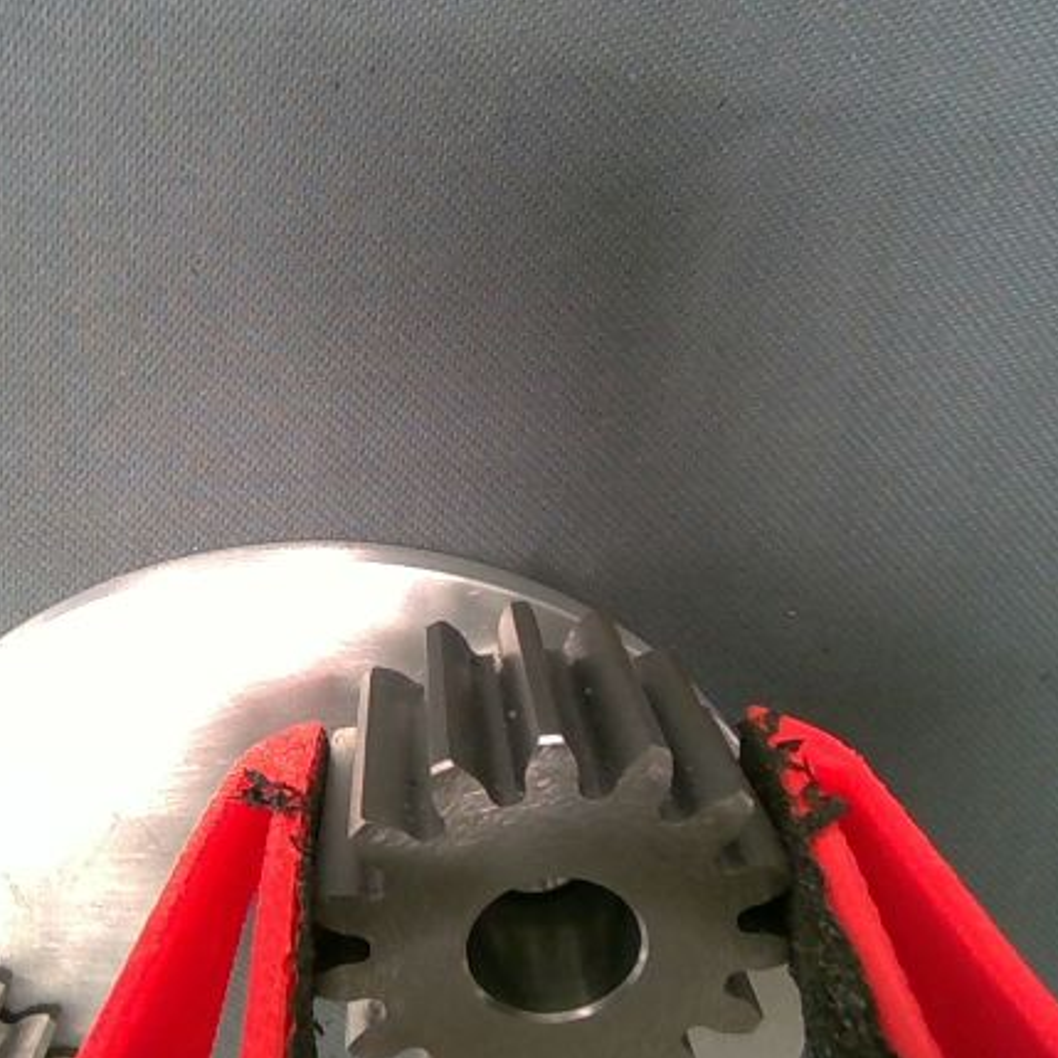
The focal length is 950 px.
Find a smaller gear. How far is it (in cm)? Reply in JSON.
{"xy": [551, 849], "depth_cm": 7.7}
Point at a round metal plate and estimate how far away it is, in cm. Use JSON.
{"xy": [13, 829], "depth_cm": 12.1}
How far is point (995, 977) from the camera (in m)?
0.062
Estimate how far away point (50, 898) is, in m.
0.124
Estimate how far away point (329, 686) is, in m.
0.119
